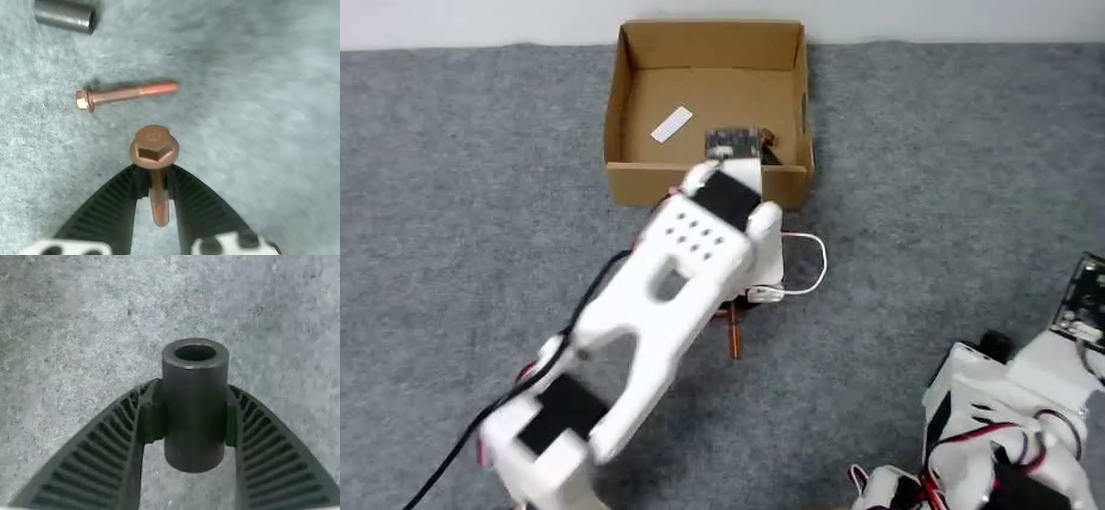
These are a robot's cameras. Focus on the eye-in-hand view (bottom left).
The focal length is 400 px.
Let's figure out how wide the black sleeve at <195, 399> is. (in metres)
0.018 metres
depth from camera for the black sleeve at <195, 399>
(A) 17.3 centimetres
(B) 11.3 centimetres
(B) 11.3 centimetres
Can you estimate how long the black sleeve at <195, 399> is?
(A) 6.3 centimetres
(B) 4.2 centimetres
(B) 4.2 centimetres
